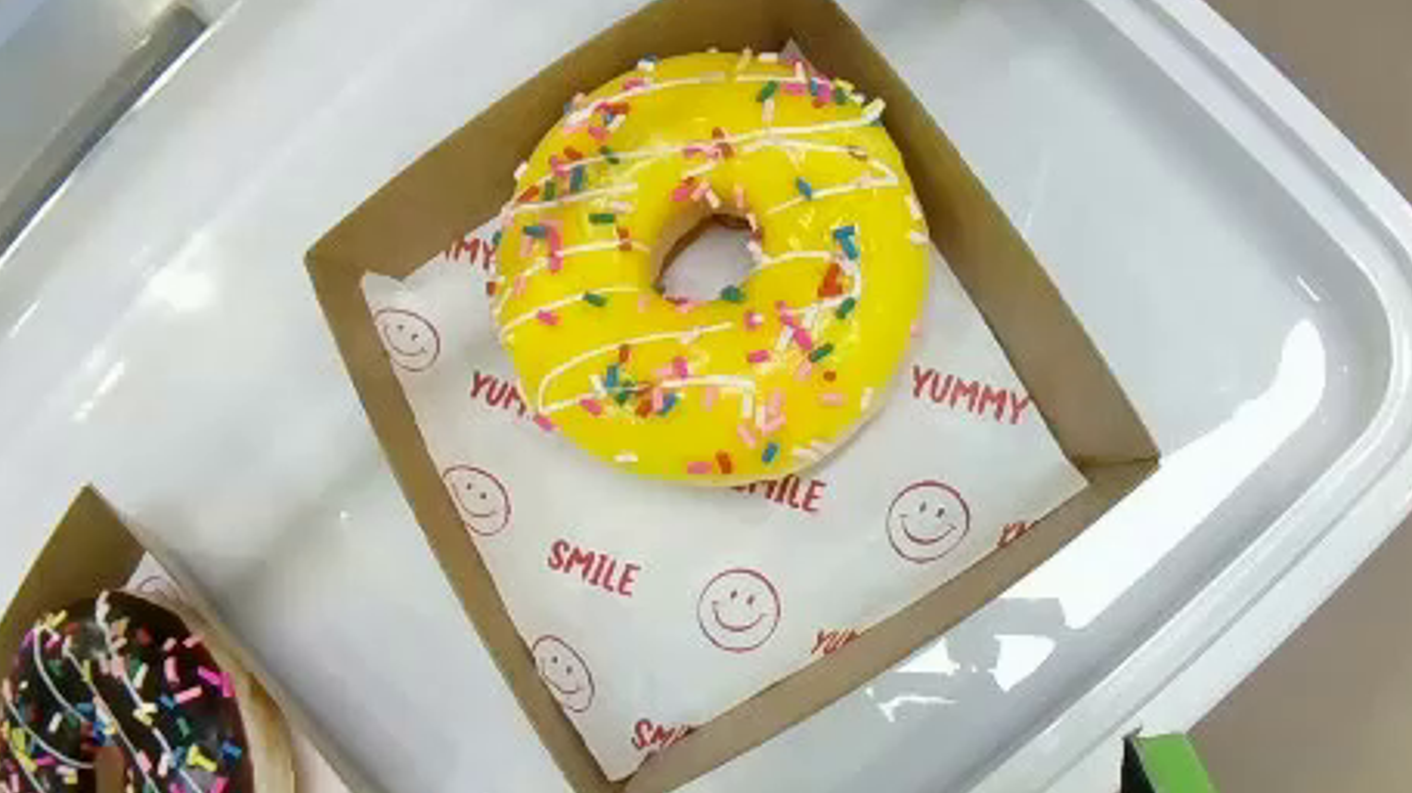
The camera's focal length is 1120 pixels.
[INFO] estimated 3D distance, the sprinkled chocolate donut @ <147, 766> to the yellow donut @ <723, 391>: 15.5 centimetres
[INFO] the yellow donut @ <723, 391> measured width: 8.7 centimetres
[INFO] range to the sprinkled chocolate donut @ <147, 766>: 21.9 centimetres
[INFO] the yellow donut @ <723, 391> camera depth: 21.5 centimetres
